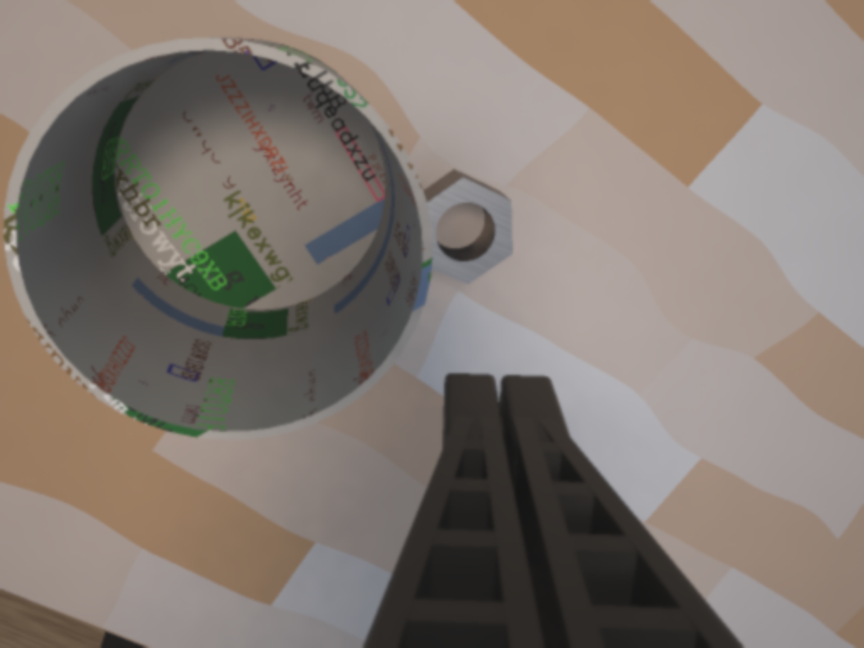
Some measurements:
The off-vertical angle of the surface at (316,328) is 1 degree.
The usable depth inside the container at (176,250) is 0.08 meters.
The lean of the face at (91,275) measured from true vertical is 1 degree.
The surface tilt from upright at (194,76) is 90 degrees.
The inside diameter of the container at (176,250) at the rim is 0.09 meters.
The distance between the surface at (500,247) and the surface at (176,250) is 0.11 meters.
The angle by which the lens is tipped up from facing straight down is 23 degrees.
